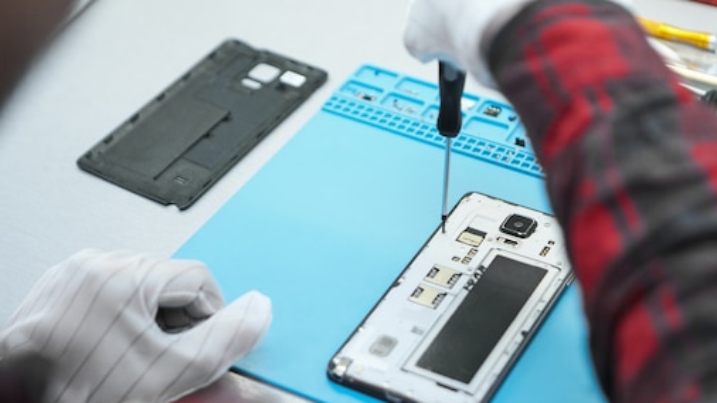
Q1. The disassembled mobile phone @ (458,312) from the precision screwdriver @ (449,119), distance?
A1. 107 mm

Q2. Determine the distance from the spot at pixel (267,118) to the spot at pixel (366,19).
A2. 128 mm

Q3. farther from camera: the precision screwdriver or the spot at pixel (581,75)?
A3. the precision screwdriver

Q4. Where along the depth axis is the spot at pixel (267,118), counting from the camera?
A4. 955 mm

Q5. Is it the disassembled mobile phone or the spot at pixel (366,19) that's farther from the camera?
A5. the spot at pixel (366,19)

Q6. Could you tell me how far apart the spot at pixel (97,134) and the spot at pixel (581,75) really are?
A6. 395 mm

